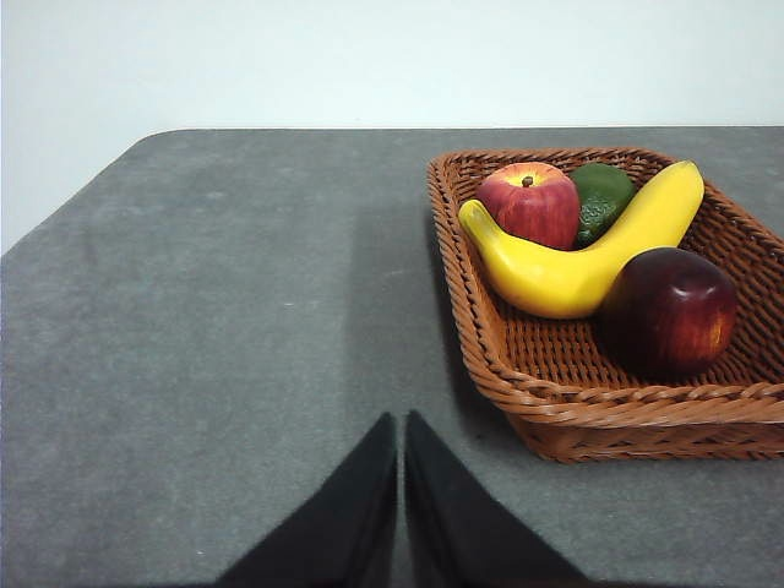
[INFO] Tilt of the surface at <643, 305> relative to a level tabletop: 74 degrees
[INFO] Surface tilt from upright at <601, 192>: 65 degrees
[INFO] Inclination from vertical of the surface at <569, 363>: 89 degrees
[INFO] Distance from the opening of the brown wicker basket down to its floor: 53 millimeters
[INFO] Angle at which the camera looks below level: 33 degrees
